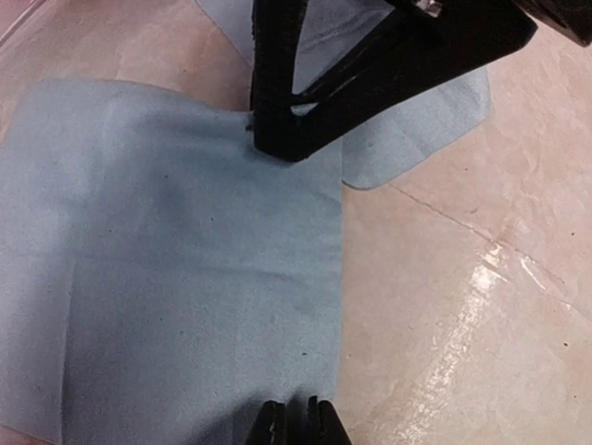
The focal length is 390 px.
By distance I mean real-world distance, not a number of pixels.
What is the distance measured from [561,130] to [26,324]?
212 mm

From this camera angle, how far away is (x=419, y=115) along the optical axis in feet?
0.426

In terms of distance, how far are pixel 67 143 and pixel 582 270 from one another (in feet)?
0.636

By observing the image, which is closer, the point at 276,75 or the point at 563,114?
the point at 276,75

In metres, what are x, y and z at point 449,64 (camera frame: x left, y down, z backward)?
(-0.036, -0.037, -0.081)

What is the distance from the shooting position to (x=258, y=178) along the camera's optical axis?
0.394 feet

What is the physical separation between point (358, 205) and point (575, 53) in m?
0.151

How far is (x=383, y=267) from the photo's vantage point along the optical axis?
0.111 m

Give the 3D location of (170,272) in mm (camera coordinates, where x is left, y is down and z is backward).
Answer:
(37, 15, -110)

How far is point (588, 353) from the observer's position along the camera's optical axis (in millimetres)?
101

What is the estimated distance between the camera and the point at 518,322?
10.5 cm

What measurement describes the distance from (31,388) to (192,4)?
0.164 metres

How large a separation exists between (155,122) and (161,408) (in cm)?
9.4

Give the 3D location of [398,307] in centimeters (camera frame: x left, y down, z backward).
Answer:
(-3.0, 2.4, -10.7)

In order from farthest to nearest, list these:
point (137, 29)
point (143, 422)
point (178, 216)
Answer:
1. point (137, 29)
2. point (178, 216)
3. point (143, 422)

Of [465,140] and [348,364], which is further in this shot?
[465,140]

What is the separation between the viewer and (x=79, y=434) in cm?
9.2

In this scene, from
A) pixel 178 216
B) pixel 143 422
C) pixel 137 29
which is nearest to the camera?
pixel 143 422

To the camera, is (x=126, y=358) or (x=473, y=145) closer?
(x=126, y=358)

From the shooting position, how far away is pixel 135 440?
0.304 ft

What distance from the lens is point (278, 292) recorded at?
10.8 cm

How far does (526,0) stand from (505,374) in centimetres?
10.0

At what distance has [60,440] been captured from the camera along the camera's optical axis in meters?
0.091
